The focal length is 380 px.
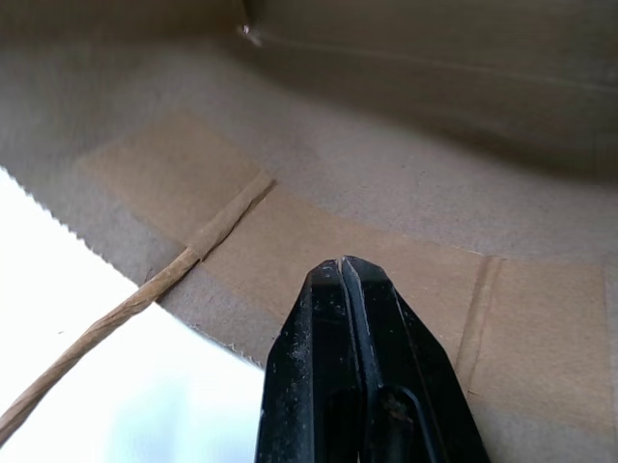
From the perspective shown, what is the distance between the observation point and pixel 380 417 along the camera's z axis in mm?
58

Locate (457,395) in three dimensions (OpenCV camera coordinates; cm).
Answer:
(2.4, 2.5, 5.8)

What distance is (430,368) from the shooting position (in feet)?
0.20

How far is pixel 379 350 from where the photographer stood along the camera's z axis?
0.06 meters

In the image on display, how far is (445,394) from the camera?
5.8cm

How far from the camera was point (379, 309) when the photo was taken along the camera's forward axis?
0.07 metres

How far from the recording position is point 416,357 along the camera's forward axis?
0.06 meters

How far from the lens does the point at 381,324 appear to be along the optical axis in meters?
0.07

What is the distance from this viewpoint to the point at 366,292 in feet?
0.24

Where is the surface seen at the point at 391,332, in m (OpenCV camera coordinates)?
(0.015, 0.018, 0.066)

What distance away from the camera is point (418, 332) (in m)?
0.07
